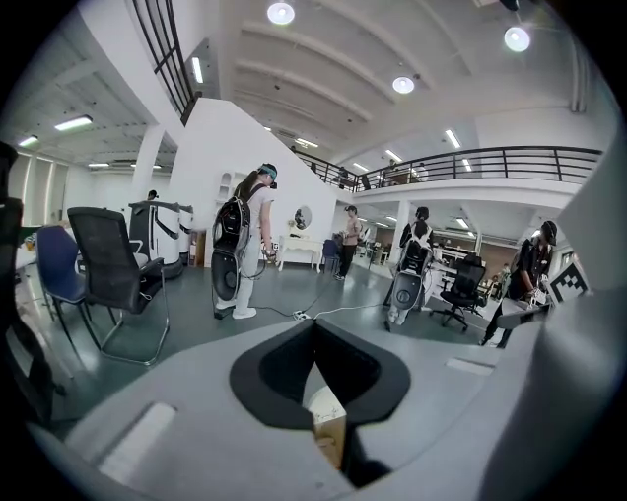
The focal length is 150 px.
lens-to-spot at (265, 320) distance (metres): 1.43
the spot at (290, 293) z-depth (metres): 2.18
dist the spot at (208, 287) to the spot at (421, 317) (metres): 3.16
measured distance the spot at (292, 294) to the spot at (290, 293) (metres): 0.04
